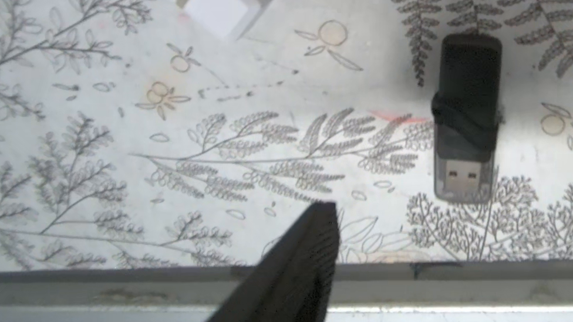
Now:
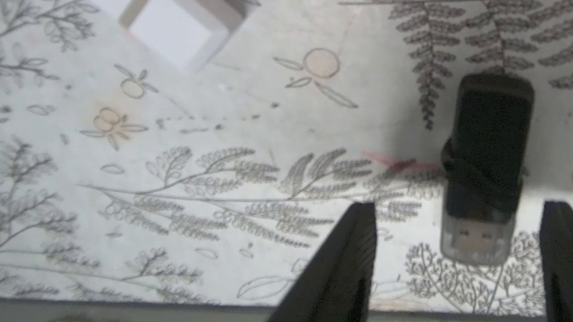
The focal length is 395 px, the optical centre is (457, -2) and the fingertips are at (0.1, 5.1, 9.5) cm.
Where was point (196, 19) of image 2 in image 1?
out of view
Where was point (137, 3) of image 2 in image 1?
out of view
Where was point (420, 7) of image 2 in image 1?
out of view
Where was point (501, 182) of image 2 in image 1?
[481, 125]
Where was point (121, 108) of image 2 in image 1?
[170, 81]
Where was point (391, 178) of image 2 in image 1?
[392, 133]
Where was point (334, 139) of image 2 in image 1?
[344, 99]
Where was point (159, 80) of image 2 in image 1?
[202, 54]
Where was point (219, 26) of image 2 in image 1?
[254, 2]
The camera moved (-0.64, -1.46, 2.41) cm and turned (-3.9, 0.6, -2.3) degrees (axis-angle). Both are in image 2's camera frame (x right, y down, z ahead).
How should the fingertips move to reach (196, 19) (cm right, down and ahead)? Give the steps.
Match in image 1: out of view, so can't triangulate
Depth ≈ 8.5 cm
Right of the camera = (x − centre x) × depth / focal length = (196 − 457) × 8.5 / 395 = -5.6 cm
Down from the camera = (y − centre y) × depth / focal length = (19 − (-2)) × 8.5 / 395 = 0.5 cm
From the fingertips = (right, down, depth) − fingertips = (-5.6, 0.5, 8.5) − (0.1, 5.1, 9.5) = (-5.7, -4.6, -1.0) cm
Would the fingertips close on that exact spot? no
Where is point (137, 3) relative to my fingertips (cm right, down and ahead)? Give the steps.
Match in image 1: out of view, so can't triangulate
Depth ≈ 8.4 cm
Right of the camera = (x − centre x) × depth / focal length = (137 − 457) × 8.4 / 395 = -6.8 cm
Down from the camera = (y − centre y) × depth / focal length = (3 − (-2)) × 8.4 / 395 = 0.1 cm
From the fingertips = (right, down, depth) − fingertips = (-6.8, 0.1, 8.4) − (0.1, 5.1, 9.5) = (-6.9, -5.0, -1.1) cm
Would the fingertips close on that exact spot? no
